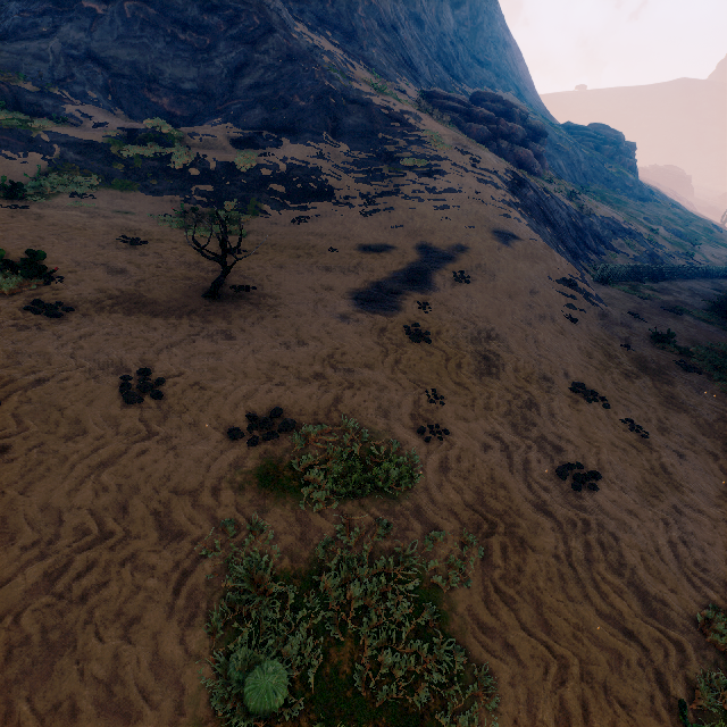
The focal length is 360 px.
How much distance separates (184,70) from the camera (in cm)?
2069

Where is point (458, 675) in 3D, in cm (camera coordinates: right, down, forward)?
(80, 263, 306)

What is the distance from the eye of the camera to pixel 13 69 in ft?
58.2

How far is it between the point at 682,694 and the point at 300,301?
28.6ft

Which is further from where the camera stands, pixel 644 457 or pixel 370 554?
pixel 644 457

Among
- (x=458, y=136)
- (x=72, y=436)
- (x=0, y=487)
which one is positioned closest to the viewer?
(x=0, y=487)

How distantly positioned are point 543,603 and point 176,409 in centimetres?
504

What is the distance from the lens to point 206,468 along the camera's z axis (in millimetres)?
4379

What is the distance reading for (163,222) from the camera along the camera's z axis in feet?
42.4

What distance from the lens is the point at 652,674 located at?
11.1 feet

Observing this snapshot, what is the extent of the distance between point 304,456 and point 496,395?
415cm

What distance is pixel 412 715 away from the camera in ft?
9.14

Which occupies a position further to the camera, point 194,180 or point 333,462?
point 194,180

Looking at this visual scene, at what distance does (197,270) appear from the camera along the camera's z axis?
31.8 feet

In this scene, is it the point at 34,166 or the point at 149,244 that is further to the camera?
the point at 34,166

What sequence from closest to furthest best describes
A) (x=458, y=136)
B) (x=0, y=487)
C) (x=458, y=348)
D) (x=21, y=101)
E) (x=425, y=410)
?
(x=0, y=487)
(x=425, y=410)
(x=458, y=348)
(x=21, y=101)
(x=458, y=136)

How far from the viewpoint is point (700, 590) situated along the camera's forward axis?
432 centimetres

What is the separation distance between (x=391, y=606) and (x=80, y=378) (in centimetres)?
515

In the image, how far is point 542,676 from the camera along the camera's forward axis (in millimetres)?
3193

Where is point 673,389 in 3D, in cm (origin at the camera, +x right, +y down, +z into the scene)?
(798, 66, 937)

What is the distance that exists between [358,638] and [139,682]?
167cm

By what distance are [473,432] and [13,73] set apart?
2683 cm

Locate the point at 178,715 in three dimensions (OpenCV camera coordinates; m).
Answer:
(-1.30, 2.47, 2.56)
